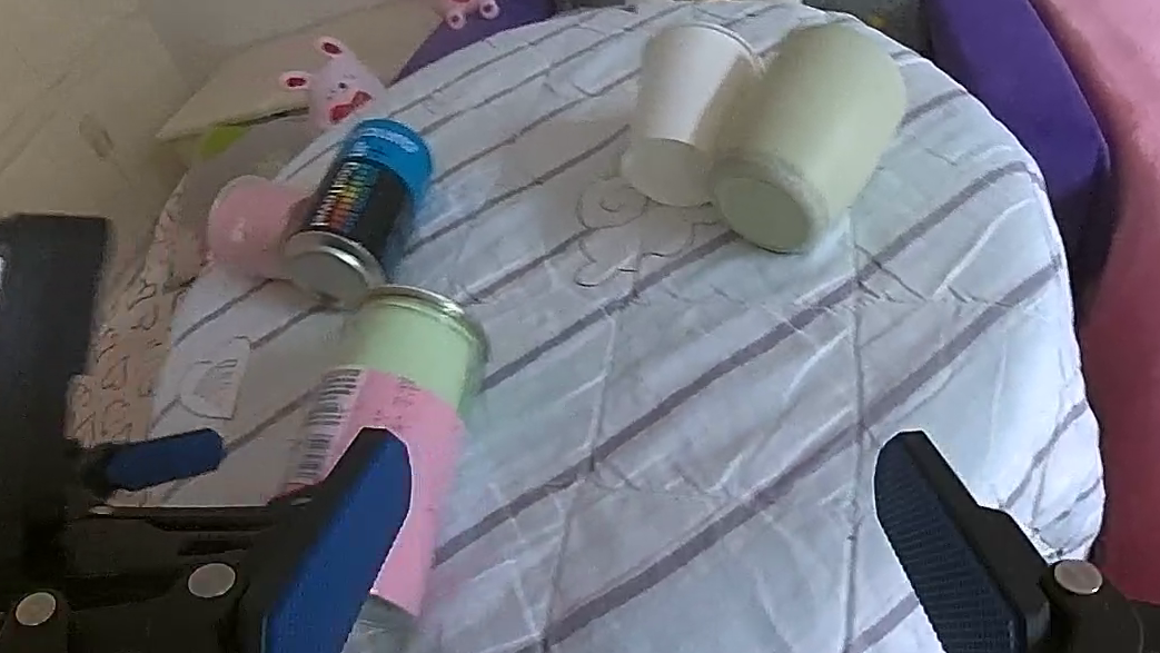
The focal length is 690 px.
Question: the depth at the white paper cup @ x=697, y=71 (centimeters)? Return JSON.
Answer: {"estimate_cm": 35.6}

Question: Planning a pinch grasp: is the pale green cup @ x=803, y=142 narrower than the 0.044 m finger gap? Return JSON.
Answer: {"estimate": false}

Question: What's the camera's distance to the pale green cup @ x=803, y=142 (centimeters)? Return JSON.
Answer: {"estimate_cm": 29.6}

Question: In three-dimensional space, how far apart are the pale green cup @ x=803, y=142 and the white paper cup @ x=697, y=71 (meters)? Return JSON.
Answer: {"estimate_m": 0.088}

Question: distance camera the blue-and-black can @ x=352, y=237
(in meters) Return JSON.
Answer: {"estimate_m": 0.343}

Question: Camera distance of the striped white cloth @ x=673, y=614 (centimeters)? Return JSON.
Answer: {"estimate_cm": 21.5}

